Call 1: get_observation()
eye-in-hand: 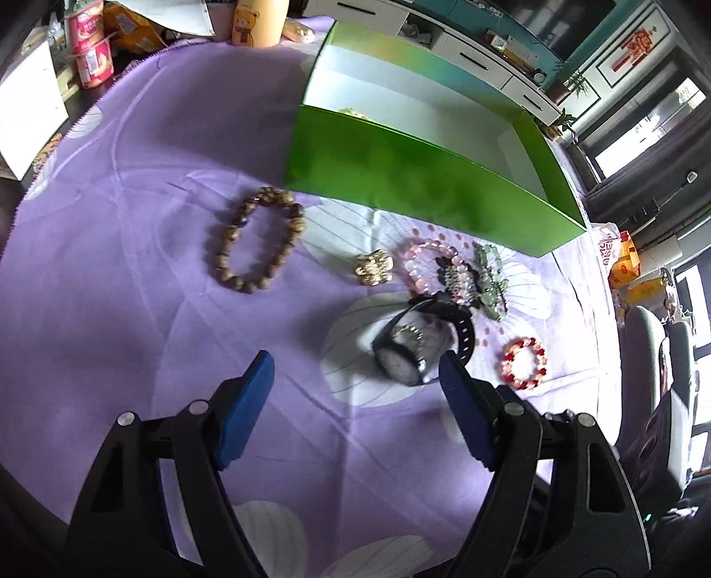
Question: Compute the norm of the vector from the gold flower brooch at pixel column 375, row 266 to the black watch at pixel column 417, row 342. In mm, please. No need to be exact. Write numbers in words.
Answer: Fifty-eight millimetres

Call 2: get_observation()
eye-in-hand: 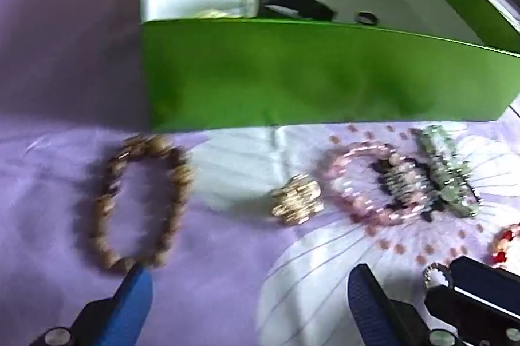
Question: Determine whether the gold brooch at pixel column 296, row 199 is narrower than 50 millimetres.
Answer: Yes

